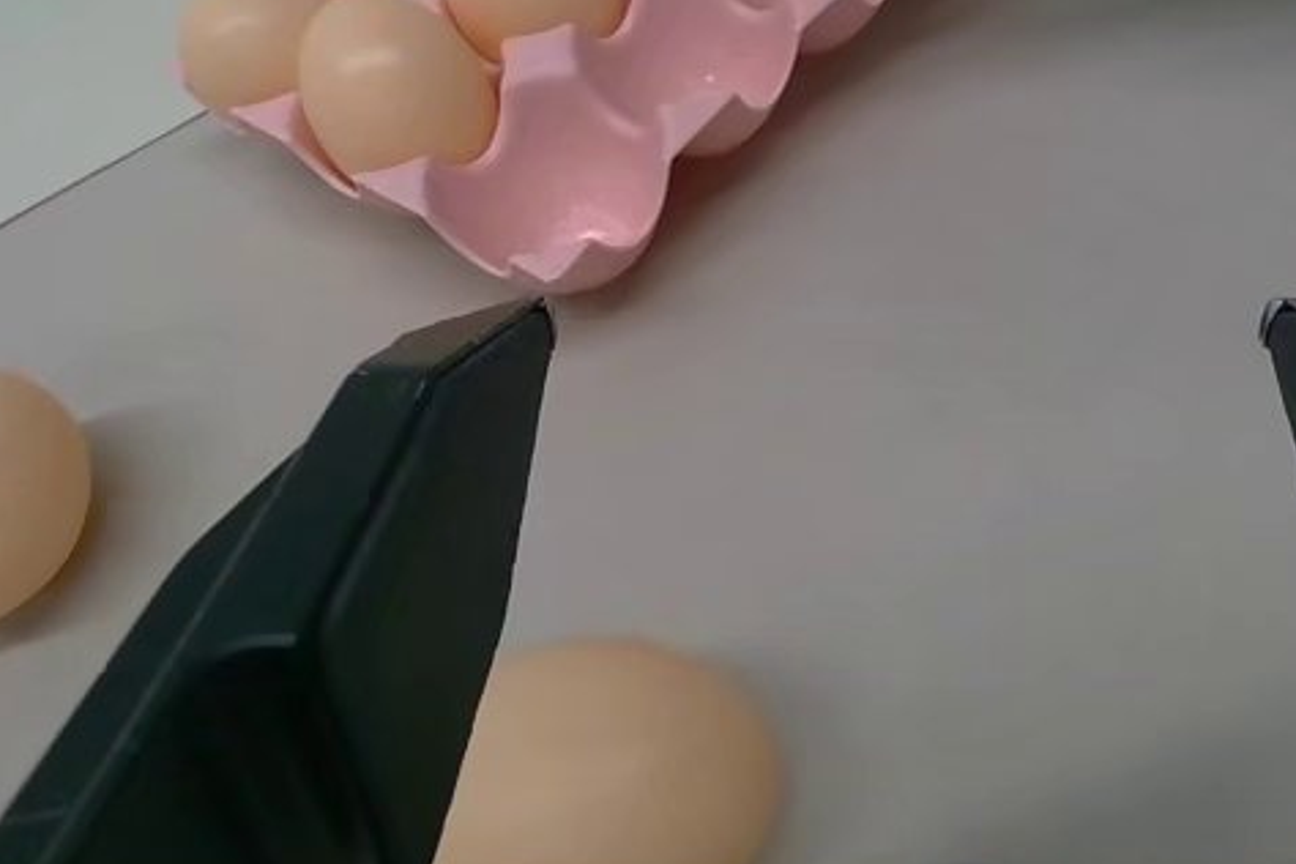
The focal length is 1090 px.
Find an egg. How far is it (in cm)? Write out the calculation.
Pixel: (6, 444)
Endpoints: (10, 373), (10, 611)
Span in pixels = 611 - 373 = 238 px
Real span ≈ 4.2 cm
Depth = focal length · real span / span in pixels = 1090 · 4.2 / 238 = 19.2 cm
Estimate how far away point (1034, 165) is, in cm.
24.8
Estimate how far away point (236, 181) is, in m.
0.27
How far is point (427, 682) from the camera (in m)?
0.07
